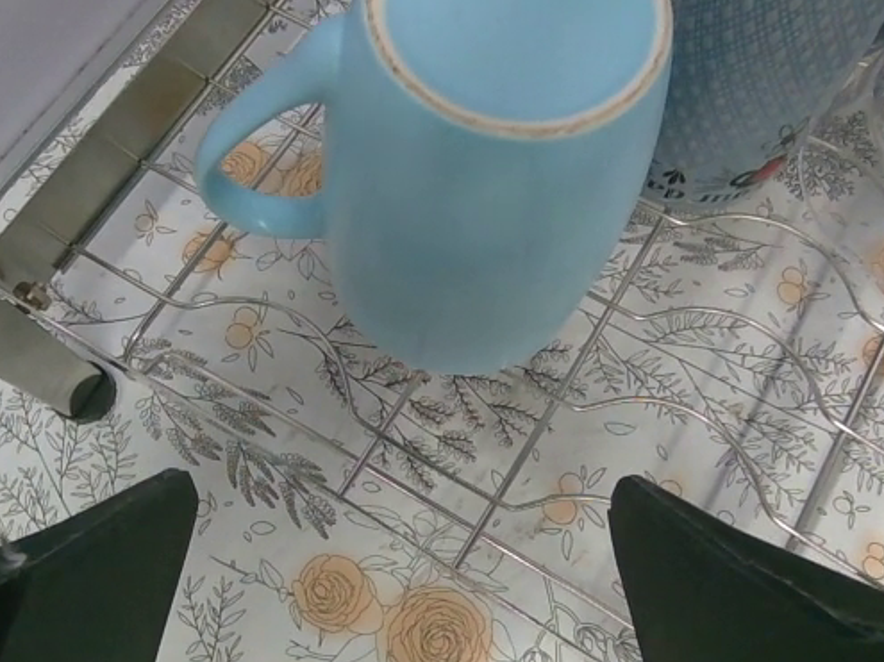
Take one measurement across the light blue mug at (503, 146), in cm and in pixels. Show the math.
True span: about 7.6 cm
Opposite edges: (345, 16), (617, 239)
Span in pixels = sqrt((617 - 345)^2 + (239 - 16)^2) = 352 px
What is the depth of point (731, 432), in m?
0.26
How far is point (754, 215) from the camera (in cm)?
28.3
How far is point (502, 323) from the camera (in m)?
0.18
